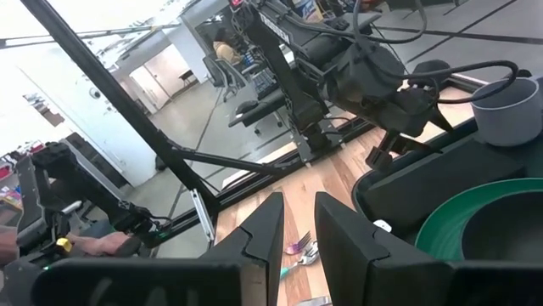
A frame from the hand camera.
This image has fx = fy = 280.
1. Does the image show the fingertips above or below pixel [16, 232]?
above
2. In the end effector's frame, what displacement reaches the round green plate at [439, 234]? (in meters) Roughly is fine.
right by 0.23 / down by 0.19 / forward by 0.23
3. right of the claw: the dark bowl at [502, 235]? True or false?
true
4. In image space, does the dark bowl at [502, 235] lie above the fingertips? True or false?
false
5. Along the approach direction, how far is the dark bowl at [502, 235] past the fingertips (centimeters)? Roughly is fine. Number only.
17
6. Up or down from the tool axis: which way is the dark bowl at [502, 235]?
down
